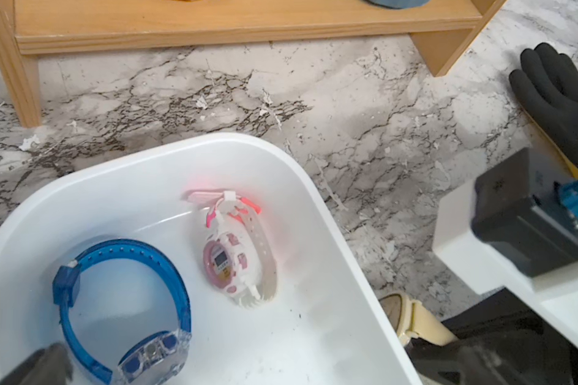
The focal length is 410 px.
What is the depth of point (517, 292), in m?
0.15
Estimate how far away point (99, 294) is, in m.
0.23
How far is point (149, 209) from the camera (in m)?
0.25
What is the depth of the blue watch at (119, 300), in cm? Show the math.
Physical span ≈ 7.6 cm
Endpoints: (92, 246), (161, 384)
Span in pixels = √((161 - 92)² + (384 - 246)²) = 154 px
Depth = focal length × physical span / span in pixels = 410 × 7.6 / 154 = 20.2 cm
